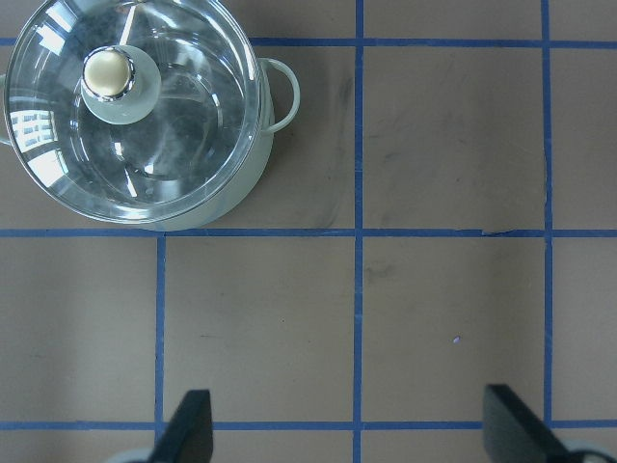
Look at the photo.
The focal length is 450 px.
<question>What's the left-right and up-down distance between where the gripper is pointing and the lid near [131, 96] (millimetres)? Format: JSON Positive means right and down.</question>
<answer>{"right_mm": -161, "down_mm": -150}</answer>
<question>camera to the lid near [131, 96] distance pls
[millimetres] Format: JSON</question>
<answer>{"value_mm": 368}</answer>
